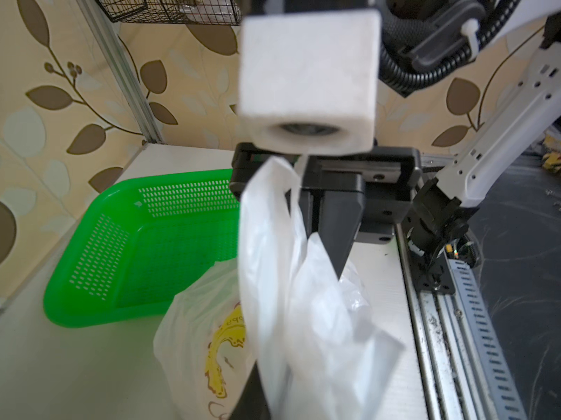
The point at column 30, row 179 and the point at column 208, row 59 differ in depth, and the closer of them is the point at column 30, row 179.
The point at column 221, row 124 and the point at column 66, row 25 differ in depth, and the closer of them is the point at column 66, row 25.
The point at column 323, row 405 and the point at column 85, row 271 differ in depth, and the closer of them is the point at column 323, row 405.
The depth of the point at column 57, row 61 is 514 mm.
